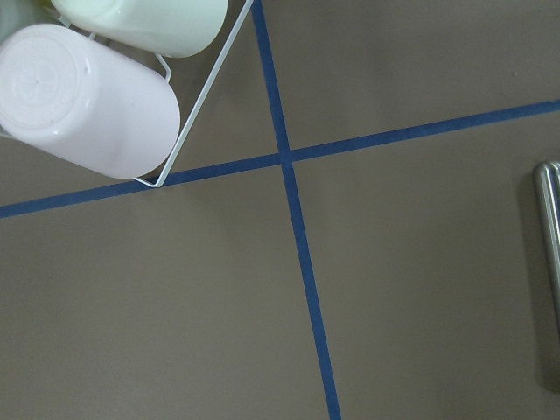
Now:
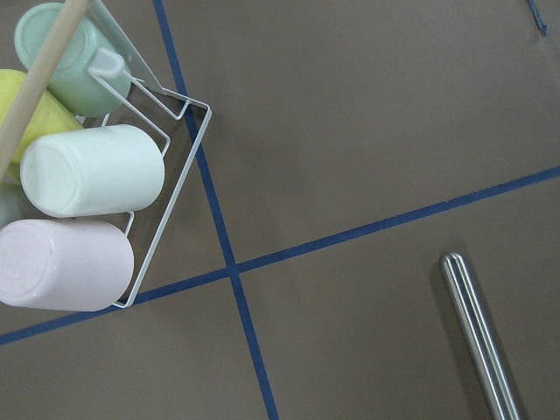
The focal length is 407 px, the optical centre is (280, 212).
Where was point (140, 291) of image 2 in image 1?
[173, 171]
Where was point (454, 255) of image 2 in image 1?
[555, 165]
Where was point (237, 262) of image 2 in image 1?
[292, 148]
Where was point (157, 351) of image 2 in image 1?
[190, 241]
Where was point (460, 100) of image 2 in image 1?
out of view
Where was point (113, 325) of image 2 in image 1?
[138, 206]
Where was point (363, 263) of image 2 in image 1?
[442, 165]
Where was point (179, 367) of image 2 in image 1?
[214, 262]
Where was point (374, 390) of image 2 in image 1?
[435, 309]
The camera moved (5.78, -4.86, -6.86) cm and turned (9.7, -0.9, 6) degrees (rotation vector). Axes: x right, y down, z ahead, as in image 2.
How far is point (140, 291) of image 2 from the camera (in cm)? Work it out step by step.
Match in image 1: (173, 171)
Lens distortion: small
Without the rotation = (173, 171) rotated by (-9.7, 0.9, -6) degrees = (180, 251)
Shift in x = 180 - 140 = 40 px
Pixels from centre = 180 - 280 = -100 px
Depth = (focal length * move right - pixels from centre * move ahead) / shift = (407 * 5.78 - (-100) * (-6.86)) / 40 = (2352.46 - 686) / 40 = 1666.46 / 40 = 41.7 cm
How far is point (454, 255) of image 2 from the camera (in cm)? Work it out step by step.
Match in image 1: (555, 165)
Lens distortion: small
Without the rotation = (555, 165) rotated by (-9.7, 0.9, -6) degrees = (558, 205)
Shift in x = 558 - 454 = 104 px
Pixels from centre = 558 - 280 = 278 px
Depth = (focal length * move right - pixels from centre * move ahead) / shift = (407 * 5.78 - 278 * (-6.86)) / 104 = (2352.46 - (-1907.08)) / 104 = 4259.54 / 104 = 41.0 cm
